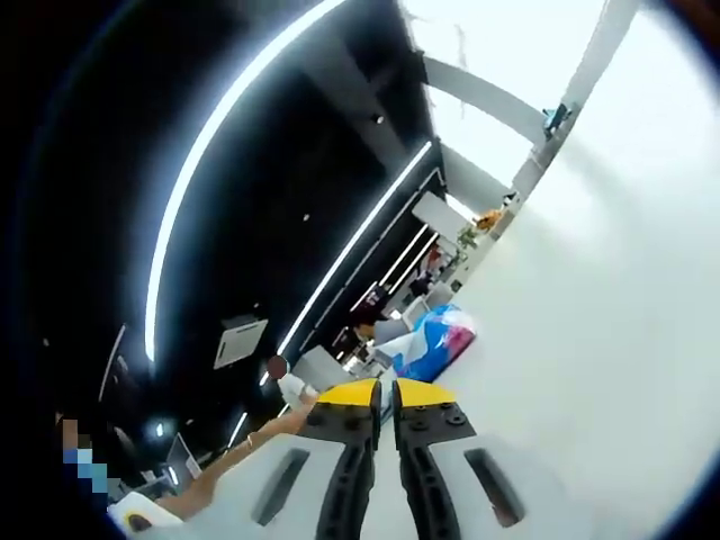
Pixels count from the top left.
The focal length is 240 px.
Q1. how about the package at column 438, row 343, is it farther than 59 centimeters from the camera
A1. No.

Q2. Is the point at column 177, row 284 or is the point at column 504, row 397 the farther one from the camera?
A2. Measured from the camera, the farther of the point at column 177, row 284 and the point at column 504, row 397 is the point at column 177, row 284.

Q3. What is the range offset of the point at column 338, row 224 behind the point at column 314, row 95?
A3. Subtracting the depth of the point at column 314, row 95 from that of the point at column 338, row 224 gives 197.0 centimeters.

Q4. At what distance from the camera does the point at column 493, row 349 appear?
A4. The distance from the camera to the point at column 493, row 349 is 21.0 centimeters.

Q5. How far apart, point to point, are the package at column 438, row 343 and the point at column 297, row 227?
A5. Between the package at column 438, row 343 and the point at column 297, row 227, the distance is 309.6 centimeters.

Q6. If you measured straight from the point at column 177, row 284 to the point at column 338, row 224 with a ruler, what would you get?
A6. Between the point at column 177, row 284 and the point at column 338, row 224, the distance is 257.9 centimeters.

